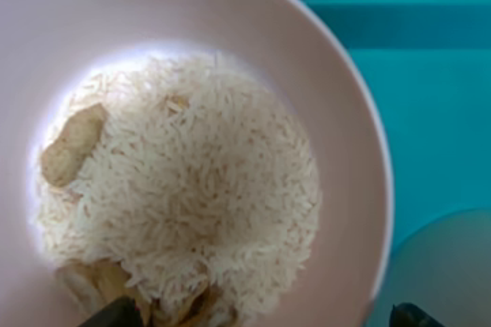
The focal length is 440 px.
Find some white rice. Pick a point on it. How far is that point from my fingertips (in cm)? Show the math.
Where the fingertips would meet: pixel (262, 321), depth: about 9.5 cm
White rice: pixel (188, 203), depth: about 13.7 cm
Forward = object depth - fingertip depth = 13.7 - 9.5 = 4.2 cm
Right of the fingertips: about -2.3 cm
Down from the fingertips: about -2.2 cm
Total distance = sqrt(forward^2 + right^2 + down^2) = sqrt(4.2^2 + (-2.3)^2 + (-2.2)^2) = 5.3 cm
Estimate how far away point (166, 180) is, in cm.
13.8
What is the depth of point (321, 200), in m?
0.134
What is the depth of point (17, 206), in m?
0.136
